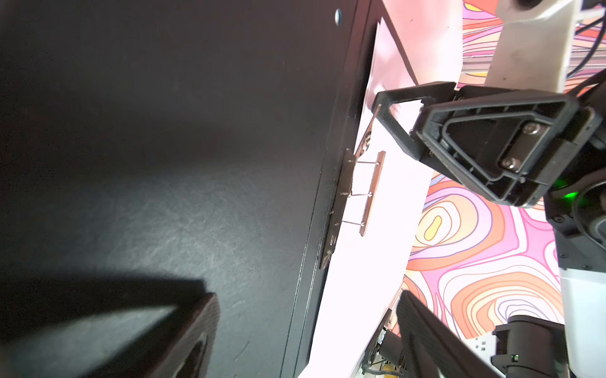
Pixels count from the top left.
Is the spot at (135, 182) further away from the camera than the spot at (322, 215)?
no

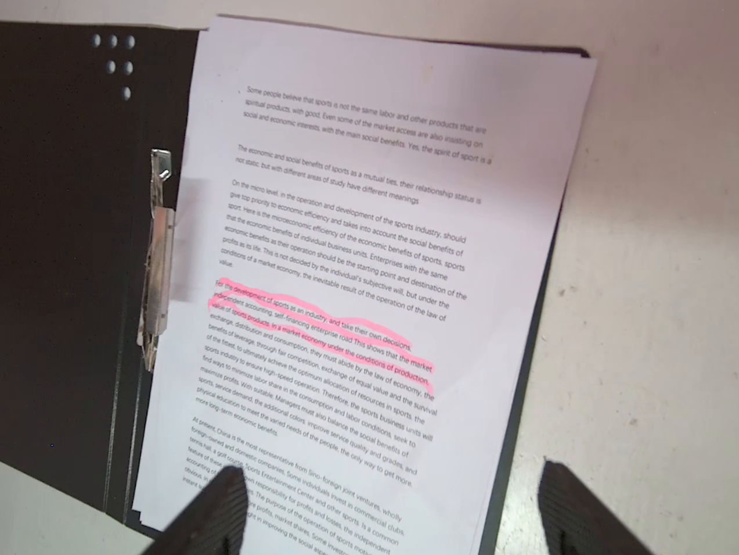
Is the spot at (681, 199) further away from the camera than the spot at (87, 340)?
no

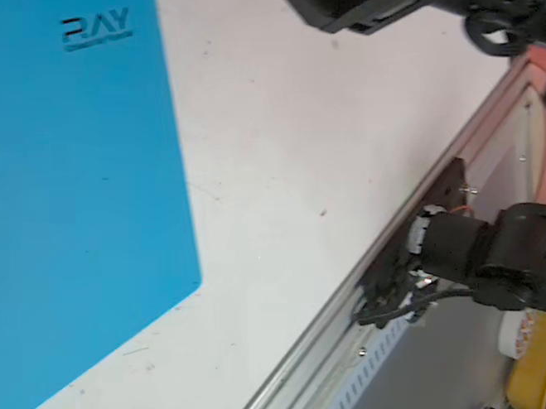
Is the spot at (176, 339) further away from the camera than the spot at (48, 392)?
yes

